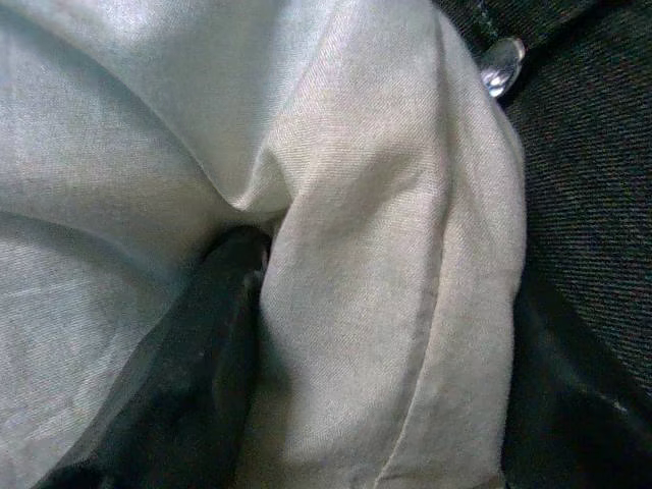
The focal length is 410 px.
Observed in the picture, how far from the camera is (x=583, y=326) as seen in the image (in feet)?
0.206

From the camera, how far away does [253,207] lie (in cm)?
8.0

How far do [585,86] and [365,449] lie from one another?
81 millimetres

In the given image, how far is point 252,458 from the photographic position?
0.241 ft

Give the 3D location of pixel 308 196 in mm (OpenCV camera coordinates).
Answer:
(-3, -7, 69)

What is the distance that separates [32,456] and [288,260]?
55mm

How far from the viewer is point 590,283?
7.9 centimetres

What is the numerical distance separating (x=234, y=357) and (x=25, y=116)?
50 mm

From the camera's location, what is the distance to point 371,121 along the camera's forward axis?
0.225 ft

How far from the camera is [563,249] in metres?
0.083

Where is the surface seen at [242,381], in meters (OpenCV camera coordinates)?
(-0.014, 0.024, 0.071)

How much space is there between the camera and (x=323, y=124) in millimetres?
70

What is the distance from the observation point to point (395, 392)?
0.218 ft

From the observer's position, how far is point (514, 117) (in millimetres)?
97

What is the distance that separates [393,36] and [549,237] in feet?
0.166

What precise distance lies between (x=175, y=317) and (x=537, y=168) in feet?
0.261

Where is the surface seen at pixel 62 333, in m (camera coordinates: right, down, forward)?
(-0.047, 0.017, 0.074)

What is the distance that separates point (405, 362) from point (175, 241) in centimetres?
4.8
